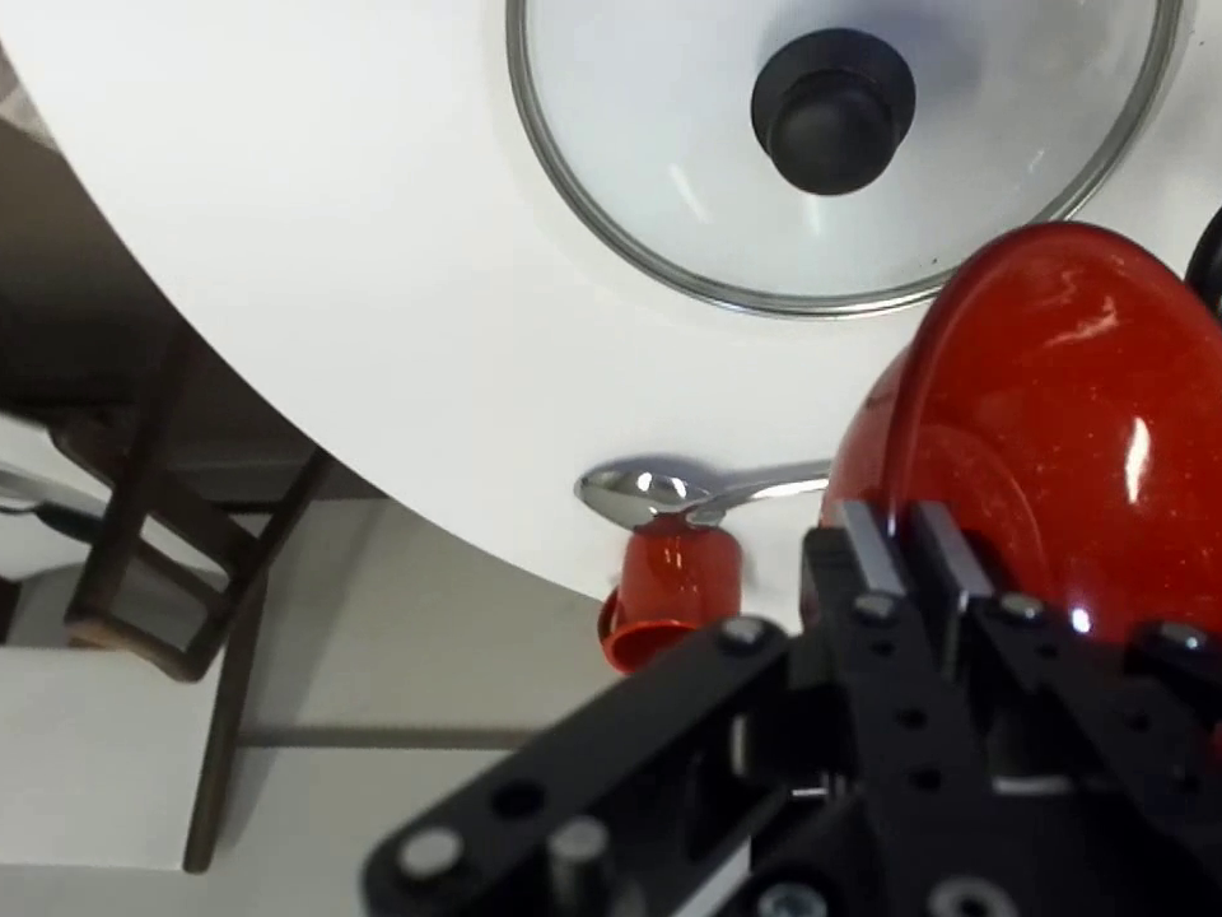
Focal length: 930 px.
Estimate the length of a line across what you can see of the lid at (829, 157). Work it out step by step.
Actual size ≈ 24.3 cm
Opposite edges: (540, 157), (1118, 157)
Apparent size = 1118 - 540 = 578 px
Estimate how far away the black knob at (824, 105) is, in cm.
32.8
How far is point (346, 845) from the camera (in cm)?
134.9
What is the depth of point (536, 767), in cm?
9.8
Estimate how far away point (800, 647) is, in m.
0.127
